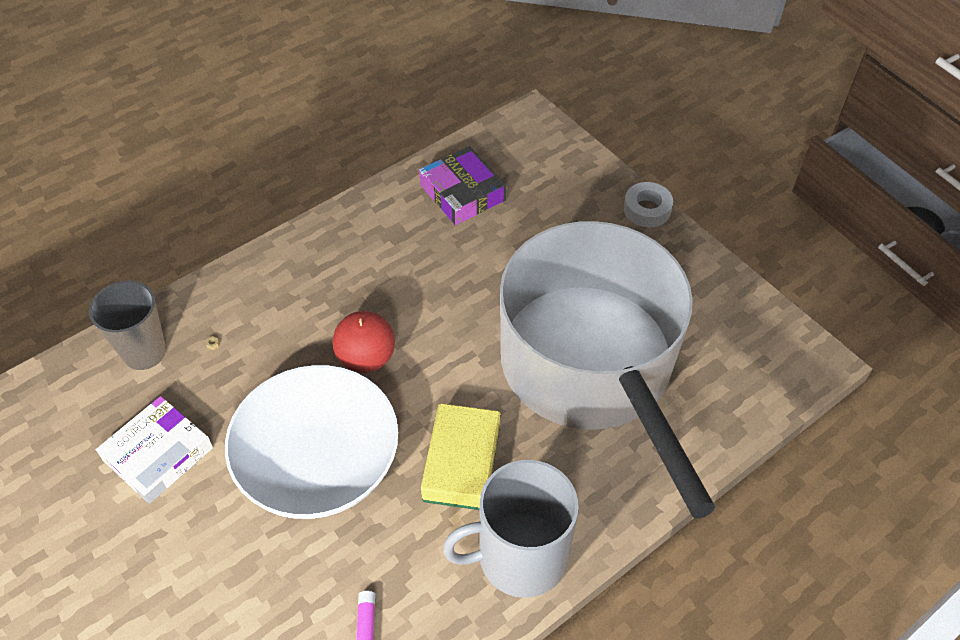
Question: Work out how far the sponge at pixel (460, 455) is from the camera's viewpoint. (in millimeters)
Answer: 1006 millimeters, roughly.

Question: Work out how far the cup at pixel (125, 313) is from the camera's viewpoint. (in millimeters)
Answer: 1093 millimeters, roughly.

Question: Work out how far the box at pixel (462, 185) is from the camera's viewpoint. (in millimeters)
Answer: 1230 millimeters, roughly.

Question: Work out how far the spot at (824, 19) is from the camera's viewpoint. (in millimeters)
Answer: 2445 millimeters, roughly.

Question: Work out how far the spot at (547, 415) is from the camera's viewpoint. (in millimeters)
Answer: 1060 millimeters, roughly.

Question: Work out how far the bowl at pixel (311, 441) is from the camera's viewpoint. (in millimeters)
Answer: 1045 millimeters, roughly.

